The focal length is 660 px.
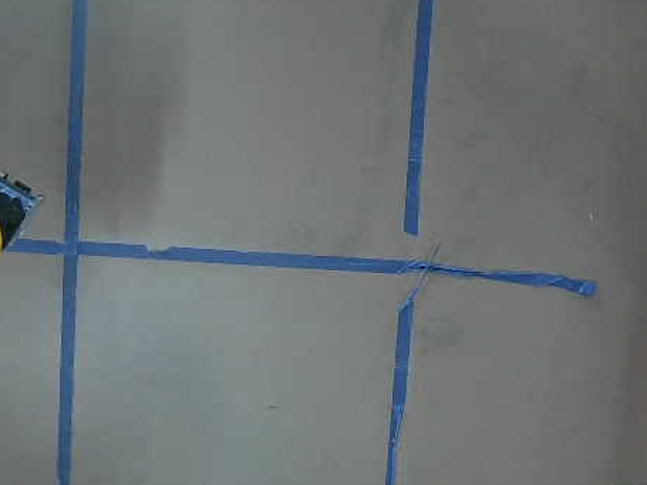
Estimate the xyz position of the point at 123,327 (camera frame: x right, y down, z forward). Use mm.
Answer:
(-144, 62, 484)

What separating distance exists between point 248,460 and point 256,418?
0.031m

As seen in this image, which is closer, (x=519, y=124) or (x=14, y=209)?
(x=14, y=209)

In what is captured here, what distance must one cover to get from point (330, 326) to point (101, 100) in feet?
0.748

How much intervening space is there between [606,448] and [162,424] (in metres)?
0.322

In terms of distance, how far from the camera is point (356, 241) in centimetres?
47.2

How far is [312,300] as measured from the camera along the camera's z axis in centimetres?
47.4

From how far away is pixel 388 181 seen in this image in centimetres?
46.9

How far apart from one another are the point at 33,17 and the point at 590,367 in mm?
468

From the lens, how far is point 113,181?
1.582 feet

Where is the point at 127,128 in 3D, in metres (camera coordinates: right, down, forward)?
(-0.139, -0.080, 0.481)

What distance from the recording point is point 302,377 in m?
0.476

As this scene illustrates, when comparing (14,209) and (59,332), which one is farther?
(59,332)

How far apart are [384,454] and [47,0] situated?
402mm

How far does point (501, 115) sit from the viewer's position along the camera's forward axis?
0.463 meters

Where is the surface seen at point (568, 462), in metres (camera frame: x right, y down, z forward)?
(0.177, 0.160, 0.464)

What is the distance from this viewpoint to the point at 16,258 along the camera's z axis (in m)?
0.488

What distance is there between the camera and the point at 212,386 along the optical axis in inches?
18.90

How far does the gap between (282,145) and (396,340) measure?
0.528ft

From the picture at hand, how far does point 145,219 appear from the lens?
0.481 meters
